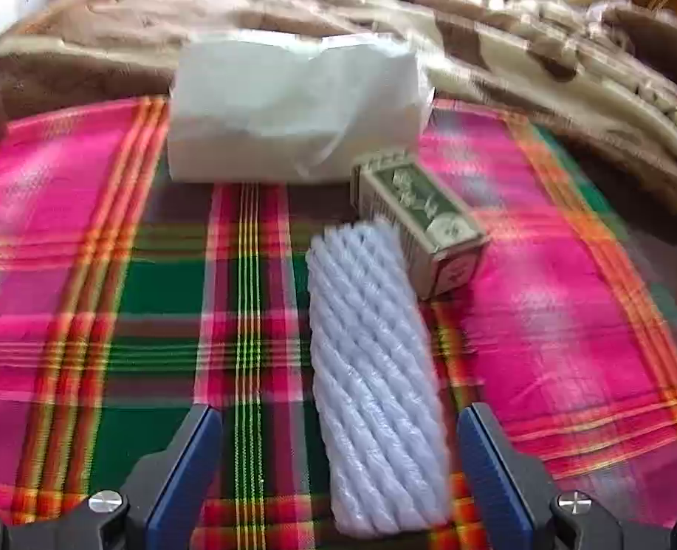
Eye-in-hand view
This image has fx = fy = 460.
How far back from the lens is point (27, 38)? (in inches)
17.1 in.
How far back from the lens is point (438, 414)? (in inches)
4.8 in.
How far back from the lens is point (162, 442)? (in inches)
5.5 in.
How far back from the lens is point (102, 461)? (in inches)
5.1 in.
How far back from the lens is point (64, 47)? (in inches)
16.8 in.
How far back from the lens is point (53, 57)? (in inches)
15.9 in.
